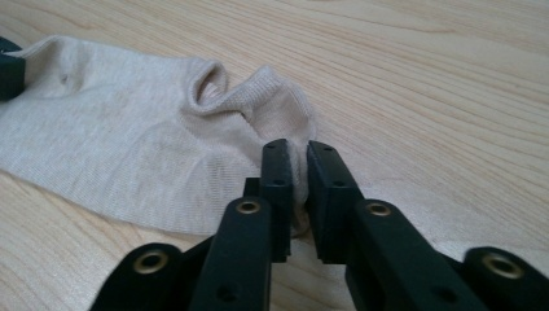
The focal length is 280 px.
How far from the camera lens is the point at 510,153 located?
0.375ft

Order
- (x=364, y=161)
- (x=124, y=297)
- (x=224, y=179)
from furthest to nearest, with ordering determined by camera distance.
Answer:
(x=364, y=161) → (x=224, y=179) → (x=124, y=297)

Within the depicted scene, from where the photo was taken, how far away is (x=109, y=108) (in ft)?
0.386

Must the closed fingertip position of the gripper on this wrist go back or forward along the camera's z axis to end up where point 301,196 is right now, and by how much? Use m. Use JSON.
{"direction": "back", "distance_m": 0.022}

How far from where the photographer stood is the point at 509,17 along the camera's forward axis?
0.499 feet

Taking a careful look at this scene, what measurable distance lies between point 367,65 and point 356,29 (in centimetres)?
2.7

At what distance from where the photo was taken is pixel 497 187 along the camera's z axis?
0.355 ft

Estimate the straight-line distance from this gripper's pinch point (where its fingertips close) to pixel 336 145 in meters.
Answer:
0.022

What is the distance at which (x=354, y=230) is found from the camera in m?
0.069

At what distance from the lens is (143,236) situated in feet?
0.348

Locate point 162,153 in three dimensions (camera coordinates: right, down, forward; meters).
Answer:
(-0.041, -0.001, 0.103)

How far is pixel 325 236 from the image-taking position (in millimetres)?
76

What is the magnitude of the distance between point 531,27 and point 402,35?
67 mm

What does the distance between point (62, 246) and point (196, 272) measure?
7.8 centimetres

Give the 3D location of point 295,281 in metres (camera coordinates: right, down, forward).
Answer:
(0.007, 0.043, 0.096)

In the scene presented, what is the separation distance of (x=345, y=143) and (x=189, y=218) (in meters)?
0.070

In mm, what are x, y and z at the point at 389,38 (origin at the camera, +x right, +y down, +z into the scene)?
(61, -62, 149)

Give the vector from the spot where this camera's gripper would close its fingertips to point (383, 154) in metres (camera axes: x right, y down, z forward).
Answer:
(0.037, -0.007, 0.005)

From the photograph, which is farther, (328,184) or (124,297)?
(328,184)

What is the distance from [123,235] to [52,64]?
0.094 meters

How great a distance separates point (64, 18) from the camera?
0.172 m

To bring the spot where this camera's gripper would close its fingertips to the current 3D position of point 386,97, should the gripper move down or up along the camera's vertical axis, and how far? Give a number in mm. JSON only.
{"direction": "up", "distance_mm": 33}

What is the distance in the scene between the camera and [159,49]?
0.154 m

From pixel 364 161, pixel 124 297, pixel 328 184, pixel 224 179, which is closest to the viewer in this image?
pixel 124 297

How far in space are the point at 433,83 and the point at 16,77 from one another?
0.634ft

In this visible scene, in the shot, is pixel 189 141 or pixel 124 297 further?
pixel 189 141
